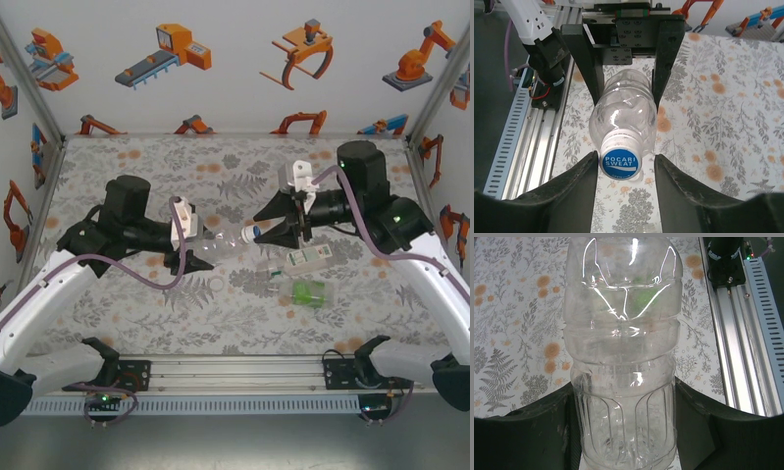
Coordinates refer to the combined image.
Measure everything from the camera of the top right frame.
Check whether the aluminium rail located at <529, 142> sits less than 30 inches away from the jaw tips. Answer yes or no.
Yes

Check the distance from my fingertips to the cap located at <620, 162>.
Approx. 9 millimeters

